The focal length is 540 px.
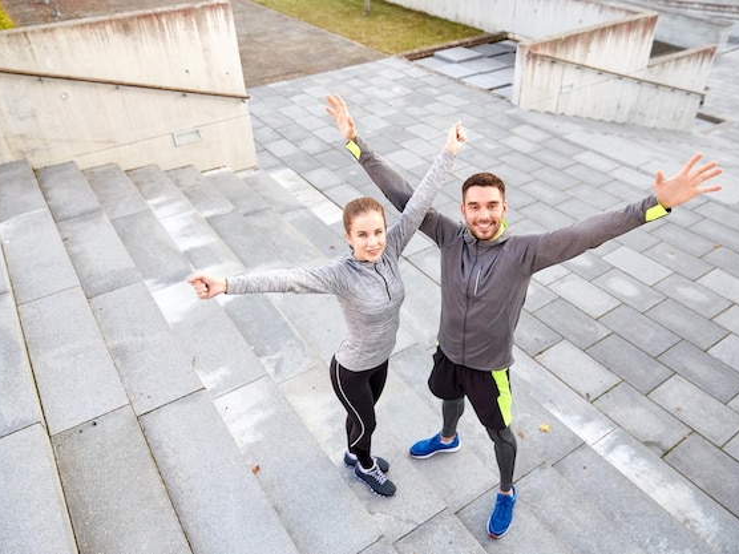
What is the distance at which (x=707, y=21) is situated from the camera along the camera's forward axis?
14972mm

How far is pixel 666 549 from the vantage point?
11.0ft

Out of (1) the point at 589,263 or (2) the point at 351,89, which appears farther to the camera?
(2) the point at 351,89

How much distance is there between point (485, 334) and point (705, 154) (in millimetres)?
9662

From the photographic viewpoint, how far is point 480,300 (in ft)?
9.08

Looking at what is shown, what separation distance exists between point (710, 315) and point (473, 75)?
816 centimetres

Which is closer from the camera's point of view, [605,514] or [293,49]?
[605,514]

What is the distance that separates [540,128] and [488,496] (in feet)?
24.3

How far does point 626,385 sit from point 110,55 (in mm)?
6314

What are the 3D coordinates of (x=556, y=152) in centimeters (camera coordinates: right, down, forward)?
(298, -199, 856)

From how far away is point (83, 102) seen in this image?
6116 millimetres

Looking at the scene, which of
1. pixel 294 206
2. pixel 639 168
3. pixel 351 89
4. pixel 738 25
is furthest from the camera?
pixel 738 25

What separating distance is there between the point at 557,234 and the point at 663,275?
161 inches

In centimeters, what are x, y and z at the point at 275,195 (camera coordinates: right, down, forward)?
(-123, -107, 718)

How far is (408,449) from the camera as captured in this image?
12.2 feet

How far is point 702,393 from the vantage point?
4533 millimetres

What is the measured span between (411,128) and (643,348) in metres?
5.67

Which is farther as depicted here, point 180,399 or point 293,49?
point 293,49

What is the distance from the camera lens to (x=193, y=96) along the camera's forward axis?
690cm

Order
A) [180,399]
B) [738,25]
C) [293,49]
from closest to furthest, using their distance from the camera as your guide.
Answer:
[180,399] → [293,49] → [738,25]

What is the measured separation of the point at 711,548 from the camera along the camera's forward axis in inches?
133

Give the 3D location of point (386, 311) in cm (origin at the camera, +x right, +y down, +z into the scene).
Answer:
(9, 18, 280)

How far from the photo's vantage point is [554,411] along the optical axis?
14.1 feet
